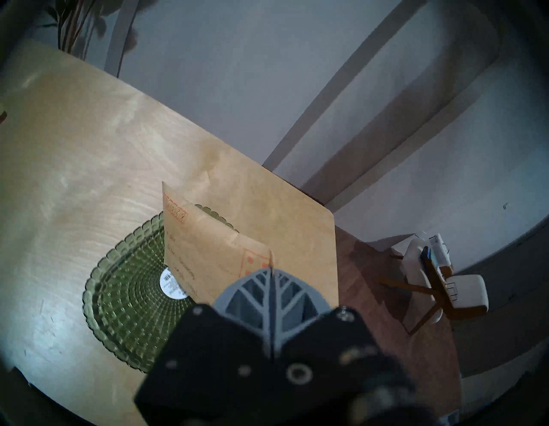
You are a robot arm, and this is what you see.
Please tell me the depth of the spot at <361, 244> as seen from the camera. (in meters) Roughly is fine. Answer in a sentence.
The spot at <361, 244> sits 2.01 meters from the camera.
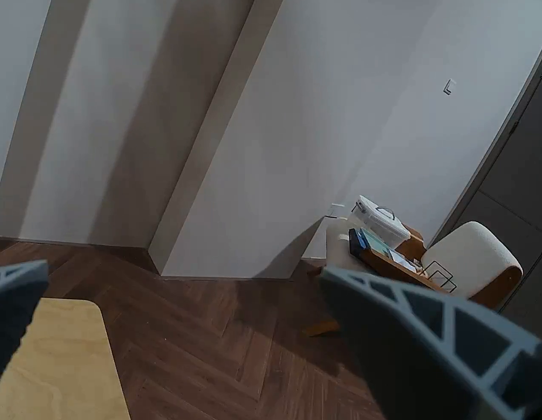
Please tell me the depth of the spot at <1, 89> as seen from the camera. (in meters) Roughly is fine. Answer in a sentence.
The spot at <1, 89> sits 1.09 meters from the camera.
